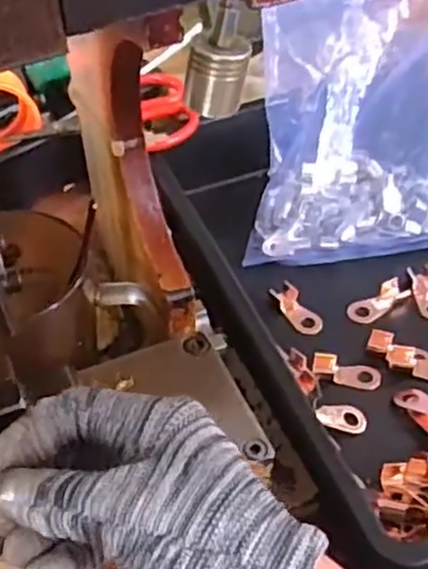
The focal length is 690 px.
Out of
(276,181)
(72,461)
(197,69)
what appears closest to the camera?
(72,461)

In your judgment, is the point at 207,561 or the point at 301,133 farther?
the point at 301,133

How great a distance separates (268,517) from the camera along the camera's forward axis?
215mm

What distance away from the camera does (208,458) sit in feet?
0.74

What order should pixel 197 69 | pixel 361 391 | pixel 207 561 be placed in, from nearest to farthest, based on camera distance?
pixel 207 561, pixel 197 69, pixel 361 391

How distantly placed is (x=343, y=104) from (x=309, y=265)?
0.11 metres

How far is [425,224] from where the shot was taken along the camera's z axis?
522 millimetres

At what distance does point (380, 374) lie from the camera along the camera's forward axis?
17.41 inches

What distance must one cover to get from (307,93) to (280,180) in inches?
2.82

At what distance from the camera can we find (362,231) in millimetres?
517

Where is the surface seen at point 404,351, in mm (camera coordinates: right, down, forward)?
(121, 44, 453)

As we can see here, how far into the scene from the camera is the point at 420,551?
30.4 centimetres

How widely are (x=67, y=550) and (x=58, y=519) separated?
28mm

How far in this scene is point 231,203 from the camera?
586 mm

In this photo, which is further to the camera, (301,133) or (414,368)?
(301,133)

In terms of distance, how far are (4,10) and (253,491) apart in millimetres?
156

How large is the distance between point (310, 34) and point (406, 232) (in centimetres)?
16.6

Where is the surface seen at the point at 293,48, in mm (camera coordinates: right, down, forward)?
(58, -175, 552)

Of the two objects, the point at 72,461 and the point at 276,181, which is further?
the point at 276,181

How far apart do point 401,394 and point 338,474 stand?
0.12 meters

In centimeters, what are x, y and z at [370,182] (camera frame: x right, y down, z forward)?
(11.6, -7.5, 54.6)

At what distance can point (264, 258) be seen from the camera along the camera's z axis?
515 millimetres

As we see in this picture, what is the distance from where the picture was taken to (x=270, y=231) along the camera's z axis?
520 mm
